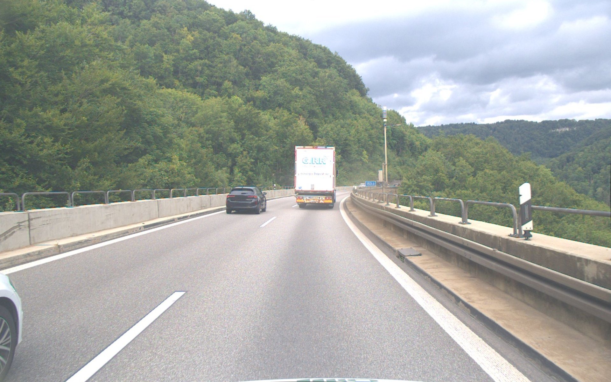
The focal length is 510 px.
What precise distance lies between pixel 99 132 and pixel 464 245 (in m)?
18.3

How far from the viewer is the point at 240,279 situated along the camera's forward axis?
27.6 feet

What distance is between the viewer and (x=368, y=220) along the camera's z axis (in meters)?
21.2

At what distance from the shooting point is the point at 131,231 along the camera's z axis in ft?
52.1

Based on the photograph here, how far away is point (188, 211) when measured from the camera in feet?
82.7

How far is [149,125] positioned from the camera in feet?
110

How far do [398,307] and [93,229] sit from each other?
1091 centimetres

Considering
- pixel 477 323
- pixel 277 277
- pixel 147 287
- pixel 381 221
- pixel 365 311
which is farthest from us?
pixel 381 221

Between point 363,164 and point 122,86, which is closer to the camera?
point 122,86

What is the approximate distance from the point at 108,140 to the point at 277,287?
16.4 m

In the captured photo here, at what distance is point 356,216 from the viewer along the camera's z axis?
24.6 metres

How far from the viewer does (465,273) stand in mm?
8244

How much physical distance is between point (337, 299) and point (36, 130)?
14.9 metres

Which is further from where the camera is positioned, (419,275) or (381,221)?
(381,221)

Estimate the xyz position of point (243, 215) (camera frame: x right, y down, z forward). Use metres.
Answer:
(-3.29, 1.30, 25.34)

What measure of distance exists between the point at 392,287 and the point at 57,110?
1877 cm

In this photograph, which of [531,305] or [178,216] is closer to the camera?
[531,305]

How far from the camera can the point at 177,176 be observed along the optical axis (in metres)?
33.4

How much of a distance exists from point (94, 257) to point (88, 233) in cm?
373

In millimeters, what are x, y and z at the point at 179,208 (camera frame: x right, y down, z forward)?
(-6076, 887, 23899)

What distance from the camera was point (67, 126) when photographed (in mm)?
19818

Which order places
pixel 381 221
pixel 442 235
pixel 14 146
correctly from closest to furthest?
pixel 442 235
pixel 14 146
pixel 381 221

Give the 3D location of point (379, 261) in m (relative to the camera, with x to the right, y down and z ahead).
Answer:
(1.42, 1.46, 10.62)
